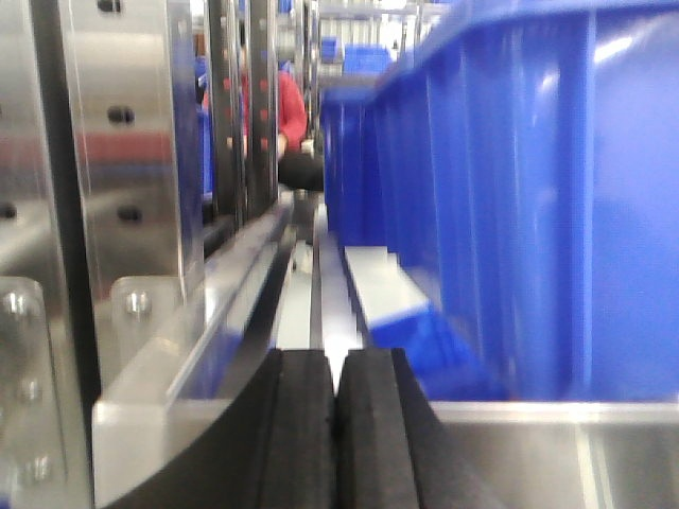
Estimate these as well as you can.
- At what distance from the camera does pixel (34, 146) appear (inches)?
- 10 in.
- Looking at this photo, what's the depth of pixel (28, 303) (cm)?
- 28 cm.
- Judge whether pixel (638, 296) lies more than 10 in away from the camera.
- No.
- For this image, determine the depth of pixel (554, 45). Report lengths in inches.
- 8 in.
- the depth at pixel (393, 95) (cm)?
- 37 cm.
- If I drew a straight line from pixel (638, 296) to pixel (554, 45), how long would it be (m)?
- 0.11 m.
